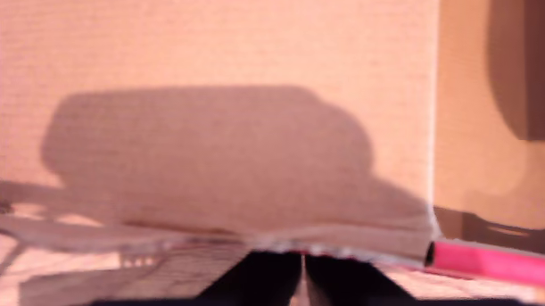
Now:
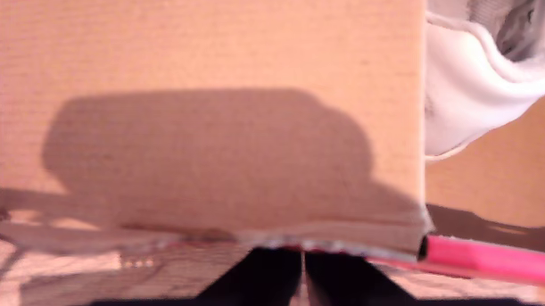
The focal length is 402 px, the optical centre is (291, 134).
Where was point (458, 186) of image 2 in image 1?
[459, 186]
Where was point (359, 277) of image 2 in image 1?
on the gripper
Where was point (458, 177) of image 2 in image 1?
[459, 178]
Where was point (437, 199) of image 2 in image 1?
[439, 199]
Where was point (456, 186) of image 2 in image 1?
[457, 186]
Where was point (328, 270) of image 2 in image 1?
on the gripper
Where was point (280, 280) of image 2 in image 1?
on the gripper
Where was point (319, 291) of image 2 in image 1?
on the gripper
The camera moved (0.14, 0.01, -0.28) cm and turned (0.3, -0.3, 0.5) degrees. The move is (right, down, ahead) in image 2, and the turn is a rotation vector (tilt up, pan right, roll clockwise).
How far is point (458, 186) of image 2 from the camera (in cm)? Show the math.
Same point in image 1: (459, 186)
Lens distortion: small
Corrected for the turn = (459, 186) rotated by (-0.3, 0.3, -0.5) degrees = (462, 187)
Shift in x = 462 − 458 = 4 px, too small to triangulate
Depth by eye ≈ 23.2 cm
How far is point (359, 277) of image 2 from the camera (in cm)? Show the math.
Same point in image 1: it moves with the camera, so can't triangulate
Depth by eye ≈ 8.6 cm
